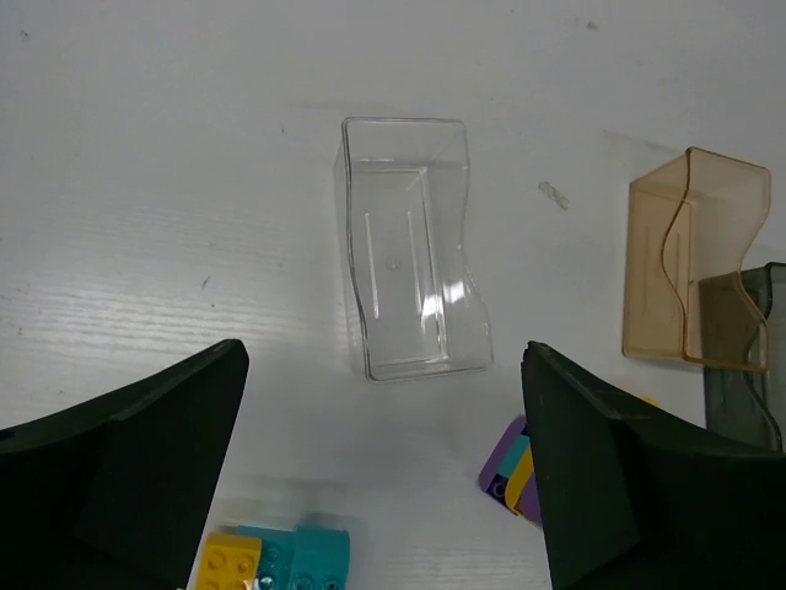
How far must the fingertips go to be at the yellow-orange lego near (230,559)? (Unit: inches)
around 7.6 inches
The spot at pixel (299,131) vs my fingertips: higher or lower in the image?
higher
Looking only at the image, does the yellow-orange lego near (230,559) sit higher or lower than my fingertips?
lower
